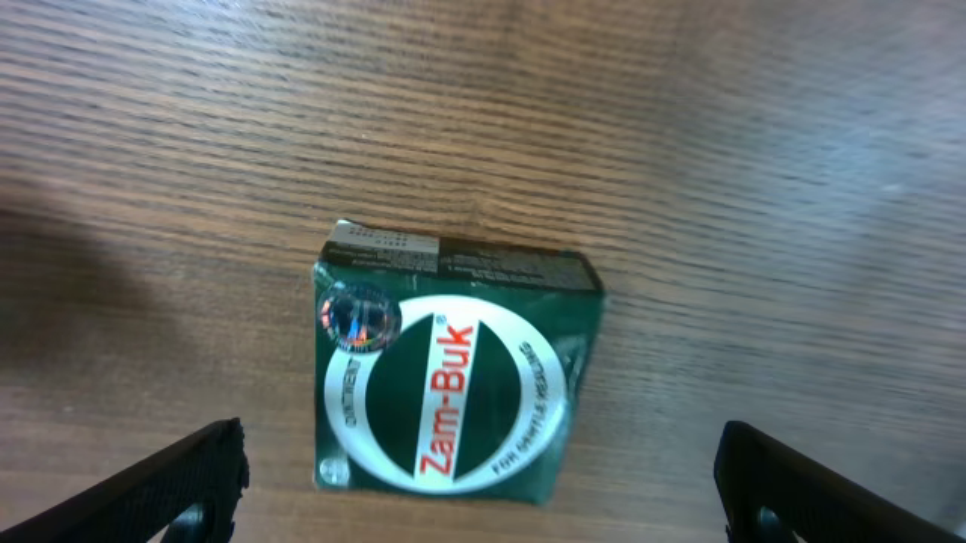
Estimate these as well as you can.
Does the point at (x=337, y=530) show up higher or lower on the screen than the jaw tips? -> lower
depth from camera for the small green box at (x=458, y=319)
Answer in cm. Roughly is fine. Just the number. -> 10
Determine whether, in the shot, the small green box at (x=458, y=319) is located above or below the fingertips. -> above
